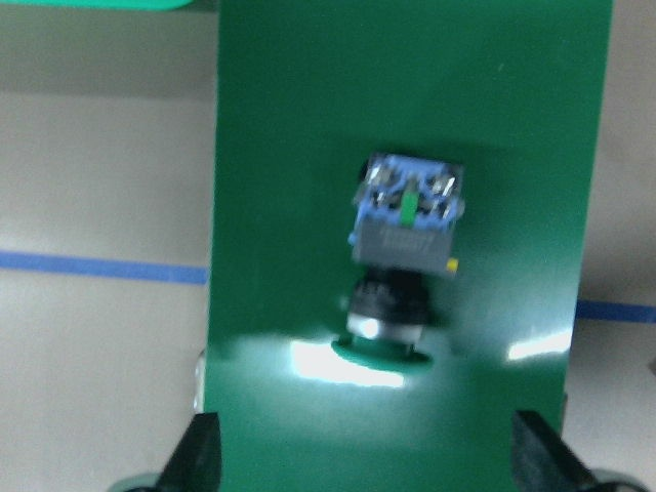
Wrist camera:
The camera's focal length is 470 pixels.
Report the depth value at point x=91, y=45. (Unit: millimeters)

257 millimeters

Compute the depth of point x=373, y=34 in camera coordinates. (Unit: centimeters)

18.3 centimeters

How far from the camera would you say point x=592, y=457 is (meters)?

0.280 meters

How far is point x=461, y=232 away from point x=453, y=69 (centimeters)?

6.4 centimeters

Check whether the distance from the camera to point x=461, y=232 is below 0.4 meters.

yes

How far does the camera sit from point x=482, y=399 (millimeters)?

200 millimeters

